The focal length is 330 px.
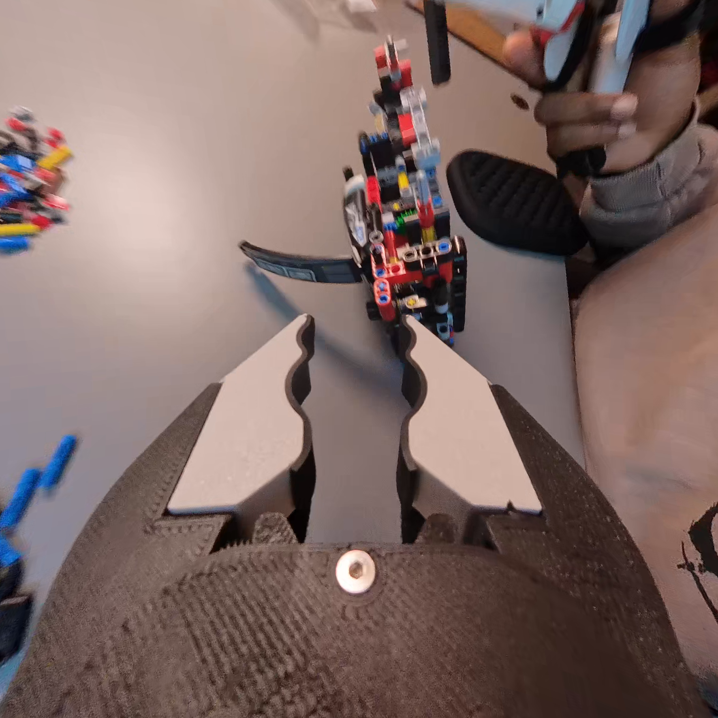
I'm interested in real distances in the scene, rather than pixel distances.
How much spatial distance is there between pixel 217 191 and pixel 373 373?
0.610 feet

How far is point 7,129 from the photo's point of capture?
0.208 meters

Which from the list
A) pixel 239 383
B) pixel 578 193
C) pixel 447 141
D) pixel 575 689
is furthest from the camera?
pixel 578 193

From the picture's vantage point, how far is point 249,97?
0.297 metres

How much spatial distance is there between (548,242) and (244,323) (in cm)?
33.7

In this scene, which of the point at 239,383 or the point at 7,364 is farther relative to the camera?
the point at 7,364

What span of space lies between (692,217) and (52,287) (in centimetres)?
50.5

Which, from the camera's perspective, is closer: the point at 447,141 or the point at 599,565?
the point at 599,565

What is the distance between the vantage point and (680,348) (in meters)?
0.242

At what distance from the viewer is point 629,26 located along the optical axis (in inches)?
7.02

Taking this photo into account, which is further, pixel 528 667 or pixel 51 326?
pixel 51 326

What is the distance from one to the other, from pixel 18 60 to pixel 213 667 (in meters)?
0.389

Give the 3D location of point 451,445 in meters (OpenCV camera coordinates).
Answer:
(0.021, 0.020, 0.077)

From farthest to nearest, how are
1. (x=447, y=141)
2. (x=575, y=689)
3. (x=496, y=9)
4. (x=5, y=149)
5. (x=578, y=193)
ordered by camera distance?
(x=578, y=193), (x=447, y=141), (x=5, y=149), (x=496, y=9), (x=575, y=689)

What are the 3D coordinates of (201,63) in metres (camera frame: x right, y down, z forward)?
(-0.146, -0.274, 0.291)

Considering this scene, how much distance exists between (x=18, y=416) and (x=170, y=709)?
192mm

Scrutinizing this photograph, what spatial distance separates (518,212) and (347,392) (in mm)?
282

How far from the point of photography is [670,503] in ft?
0.732

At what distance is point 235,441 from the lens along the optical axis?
77 mm

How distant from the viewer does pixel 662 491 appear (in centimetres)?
22.8

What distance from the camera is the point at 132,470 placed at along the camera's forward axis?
0.229ft

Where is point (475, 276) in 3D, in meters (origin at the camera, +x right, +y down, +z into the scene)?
(0.115, -0.083, 0.319)

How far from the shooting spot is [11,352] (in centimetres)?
17.0
